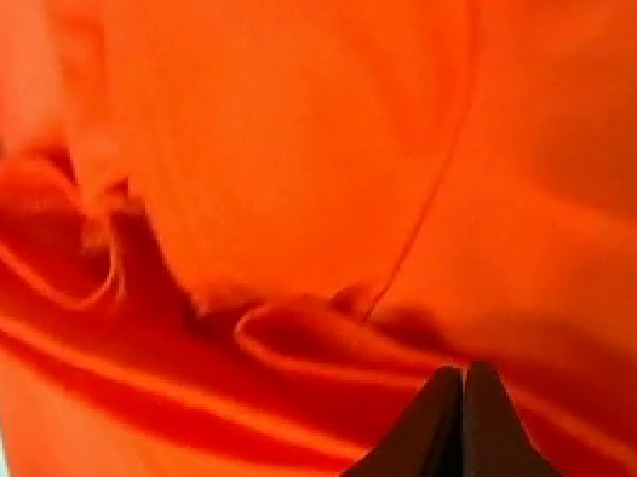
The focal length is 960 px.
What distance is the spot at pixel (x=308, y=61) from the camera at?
about 7.5 in
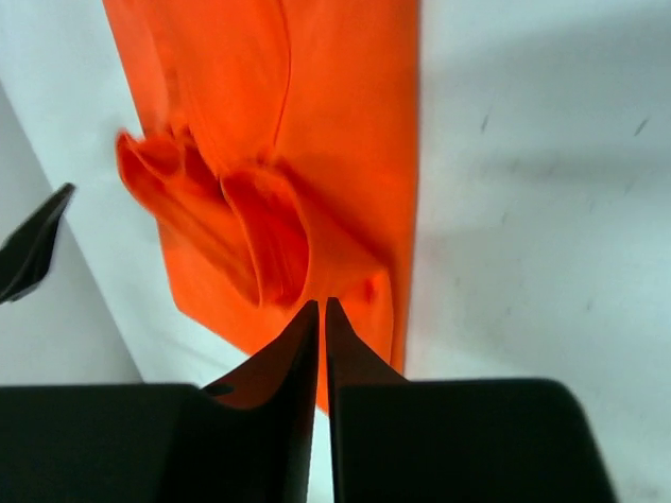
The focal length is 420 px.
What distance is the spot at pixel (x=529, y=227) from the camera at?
about 6.8 in
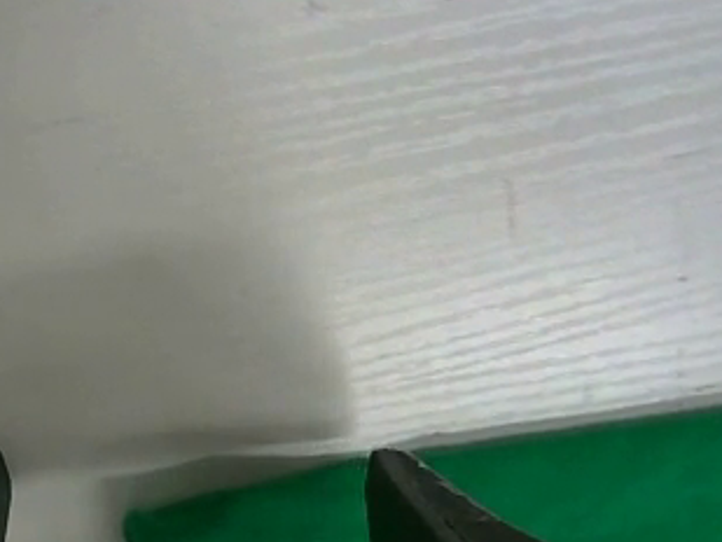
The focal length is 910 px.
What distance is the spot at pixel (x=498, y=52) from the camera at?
about 5.8 in
